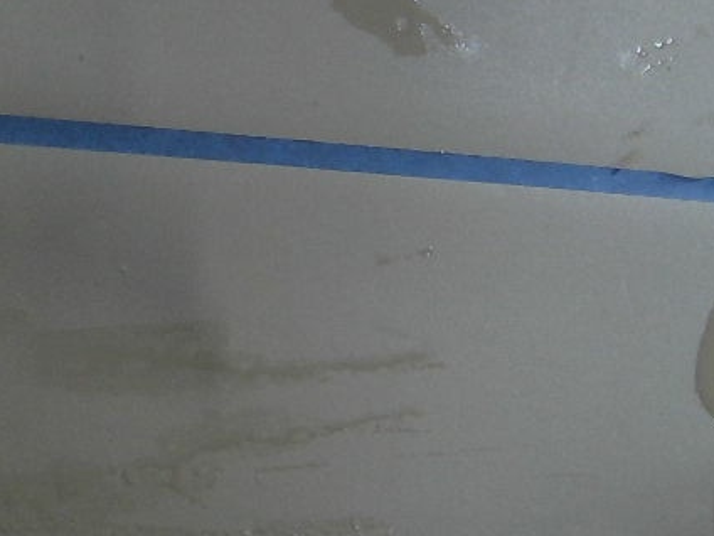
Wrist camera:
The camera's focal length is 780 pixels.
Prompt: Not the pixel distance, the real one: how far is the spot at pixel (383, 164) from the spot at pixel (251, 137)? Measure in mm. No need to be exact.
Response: around 48 mm

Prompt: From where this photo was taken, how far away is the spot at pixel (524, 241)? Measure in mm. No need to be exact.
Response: around 296 mm

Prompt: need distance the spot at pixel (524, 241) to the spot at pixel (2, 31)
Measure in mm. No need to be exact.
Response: around 197 mm

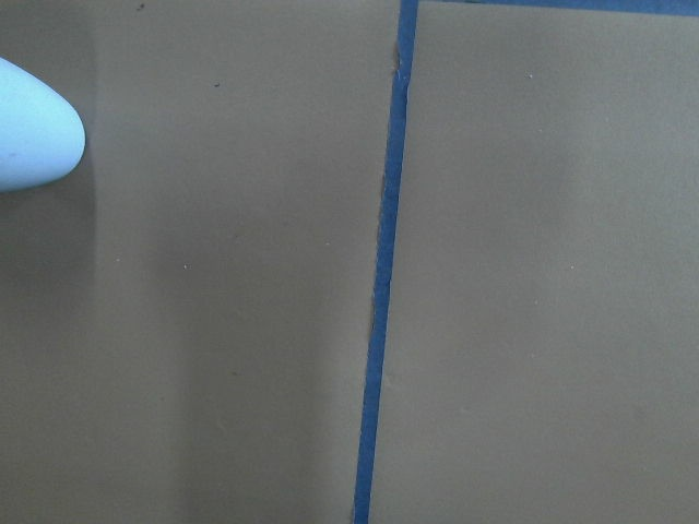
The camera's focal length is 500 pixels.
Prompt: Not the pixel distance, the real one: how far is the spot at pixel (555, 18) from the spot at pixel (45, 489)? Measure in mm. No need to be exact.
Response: around 435 mm

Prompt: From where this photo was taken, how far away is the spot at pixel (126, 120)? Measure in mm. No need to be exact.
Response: around 308 mm

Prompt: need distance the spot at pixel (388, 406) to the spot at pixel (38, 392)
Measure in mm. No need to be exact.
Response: around 228 mm

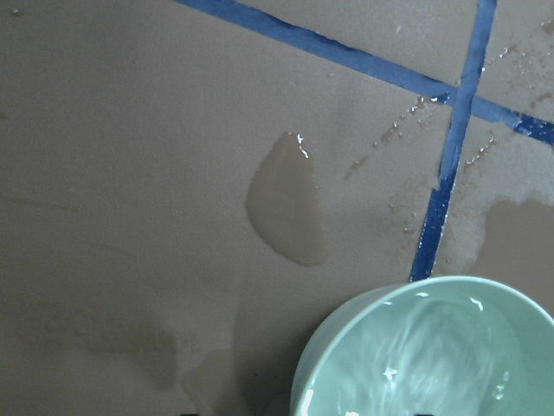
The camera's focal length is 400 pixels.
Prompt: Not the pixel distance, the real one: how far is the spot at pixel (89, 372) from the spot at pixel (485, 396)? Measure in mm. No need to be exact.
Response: around 174 mm

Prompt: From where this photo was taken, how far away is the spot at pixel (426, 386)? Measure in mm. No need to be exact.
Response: around 181 mm

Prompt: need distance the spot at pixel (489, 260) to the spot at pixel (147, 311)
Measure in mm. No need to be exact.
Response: around 163 mm

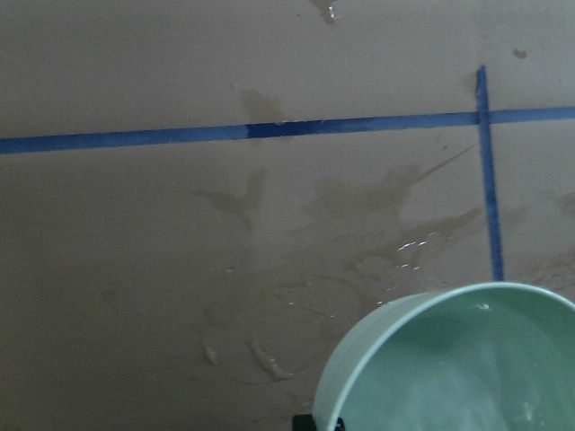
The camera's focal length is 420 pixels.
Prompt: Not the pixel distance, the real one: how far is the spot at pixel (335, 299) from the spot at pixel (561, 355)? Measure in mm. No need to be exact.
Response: around 150 mm

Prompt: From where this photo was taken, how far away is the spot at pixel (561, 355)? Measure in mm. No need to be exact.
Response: around 183 mm

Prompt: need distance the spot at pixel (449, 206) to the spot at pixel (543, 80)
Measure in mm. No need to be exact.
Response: around 131 mm

